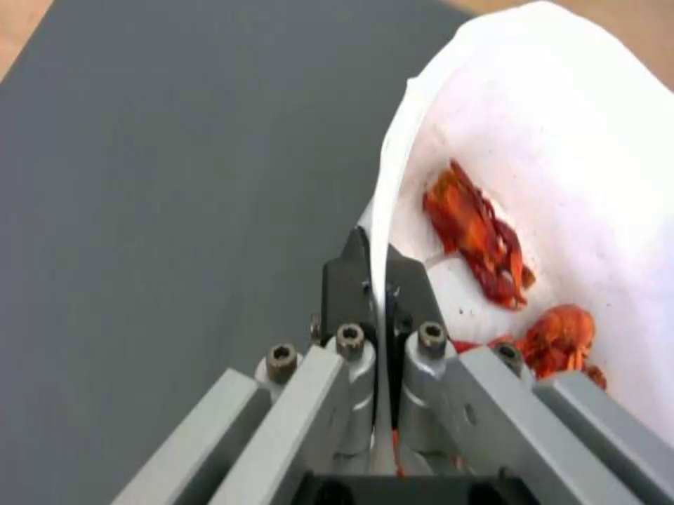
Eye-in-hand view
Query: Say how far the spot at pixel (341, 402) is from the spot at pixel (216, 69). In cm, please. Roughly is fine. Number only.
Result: 28
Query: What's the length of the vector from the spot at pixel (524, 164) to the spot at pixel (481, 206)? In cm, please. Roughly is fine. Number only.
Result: 3
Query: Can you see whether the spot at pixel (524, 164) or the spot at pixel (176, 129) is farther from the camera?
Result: spot at pixel (176, 129)
